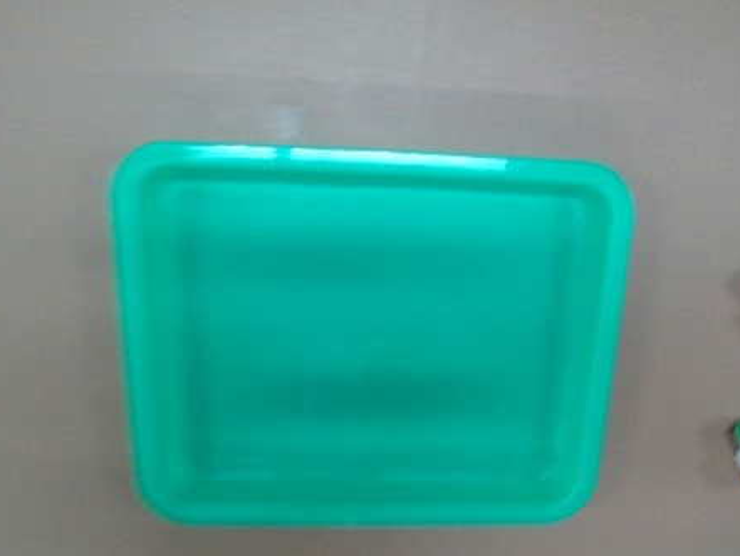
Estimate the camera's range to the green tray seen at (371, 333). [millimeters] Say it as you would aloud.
Four hundred sixty-two millimetres
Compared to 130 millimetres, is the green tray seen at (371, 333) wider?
Yes
